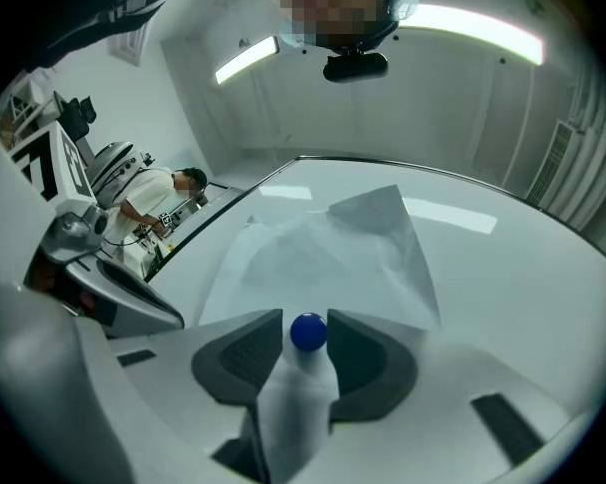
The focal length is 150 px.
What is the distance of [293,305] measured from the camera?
0.132 m

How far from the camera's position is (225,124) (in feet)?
8.909

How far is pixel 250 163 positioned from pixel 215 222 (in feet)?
10.693

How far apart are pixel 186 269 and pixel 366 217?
26.3 cm

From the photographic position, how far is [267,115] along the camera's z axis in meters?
2.161

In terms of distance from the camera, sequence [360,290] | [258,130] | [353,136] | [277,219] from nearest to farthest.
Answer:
[360,290], [277,219], [353,136], [258,130]

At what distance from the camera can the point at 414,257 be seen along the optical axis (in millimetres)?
133

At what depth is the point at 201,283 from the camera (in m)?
0.172

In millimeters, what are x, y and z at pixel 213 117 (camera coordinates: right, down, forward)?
(-2098, -2904, 2584)

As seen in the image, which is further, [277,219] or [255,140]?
[255,140]

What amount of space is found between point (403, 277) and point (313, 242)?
3.89 inches

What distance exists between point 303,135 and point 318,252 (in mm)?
2667

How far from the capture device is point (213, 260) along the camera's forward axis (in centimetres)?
19.5

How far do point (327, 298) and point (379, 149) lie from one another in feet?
7.303

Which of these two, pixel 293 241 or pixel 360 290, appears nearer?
pixel 360 290

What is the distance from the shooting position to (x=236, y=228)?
0.760ft

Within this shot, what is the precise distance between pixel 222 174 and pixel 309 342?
12.038ft

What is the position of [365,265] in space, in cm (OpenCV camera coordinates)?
(6.1, 2.3, 14.0)

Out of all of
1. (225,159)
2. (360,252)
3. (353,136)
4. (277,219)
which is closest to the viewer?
(360,252)

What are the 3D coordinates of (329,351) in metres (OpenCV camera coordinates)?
(0.020, 0.082, 0.098)

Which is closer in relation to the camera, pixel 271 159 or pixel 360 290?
pixel 360 290

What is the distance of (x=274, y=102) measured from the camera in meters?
1.900

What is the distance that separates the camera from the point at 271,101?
6.259 ft
